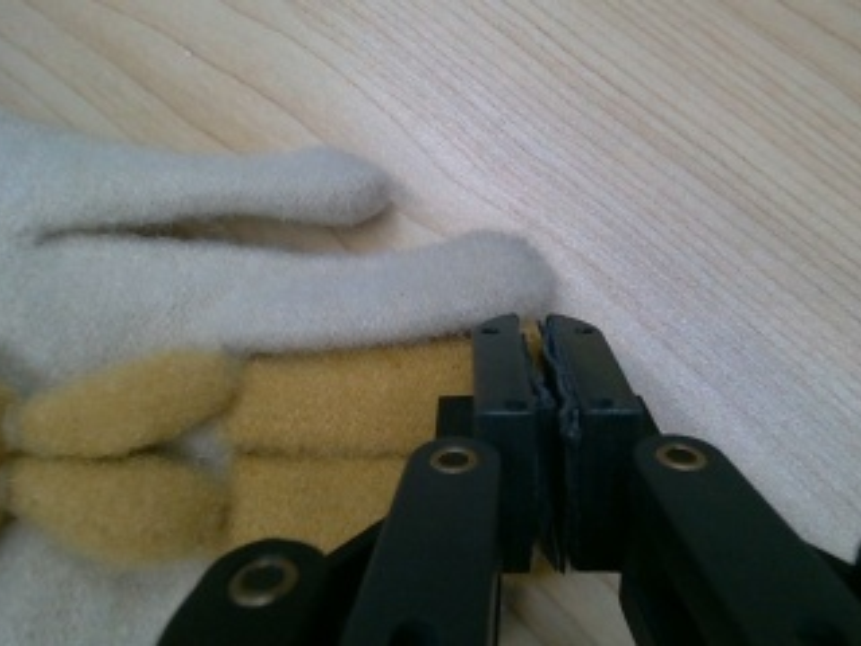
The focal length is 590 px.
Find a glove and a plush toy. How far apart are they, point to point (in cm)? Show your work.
Glove: at (73, 294), depth ≈ 10.0 cm
Plush toy: at (71, 458), depth ≈ 9.0 cm
Gap in the image plane ≈ 2.7 cm
Depth gap = 10.0 − 9.0 = 1.0 cm
Straight-line distance = √(gap in the image plane² + depth gap²) = √(2.7² + 1.0²) = 2.9 cm
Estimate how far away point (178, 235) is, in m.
0.11
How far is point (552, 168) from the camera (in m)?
0.13
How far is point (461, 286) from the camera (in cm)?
9.8
